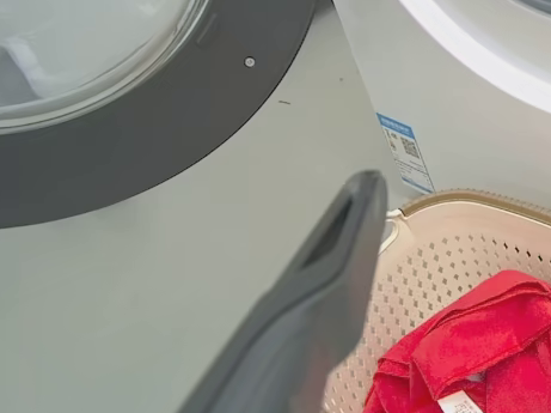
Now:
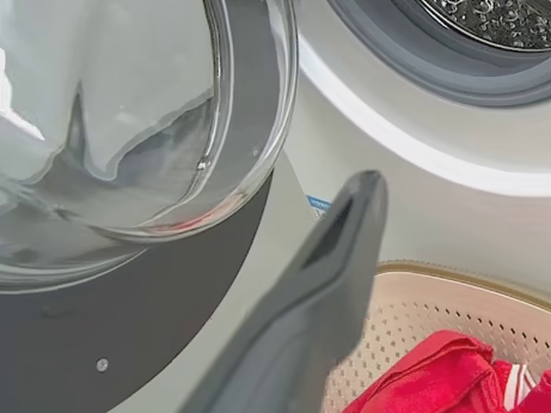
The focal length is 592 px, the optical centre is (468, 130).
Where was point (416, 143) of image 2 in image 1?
[497, 61]
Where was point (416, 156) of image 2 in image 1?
[496, 75]
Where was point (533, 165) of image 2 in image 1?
out of view
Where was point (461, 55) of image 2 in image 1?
out of view
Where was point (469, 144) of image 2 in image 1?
out of view
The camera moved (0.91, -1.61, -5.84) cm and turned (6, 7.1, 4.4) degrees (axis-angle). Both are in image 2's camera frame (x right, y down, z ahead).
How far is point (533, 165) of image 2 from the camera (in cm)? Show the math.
In image 1: out of view, so can't triangulate
Depth by eye ≈ 46.4 cm
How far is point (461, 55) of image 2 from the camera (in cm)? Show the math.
In image 1: out of view, so can't triangulate
Depth by eye ≈ 48.8 cm
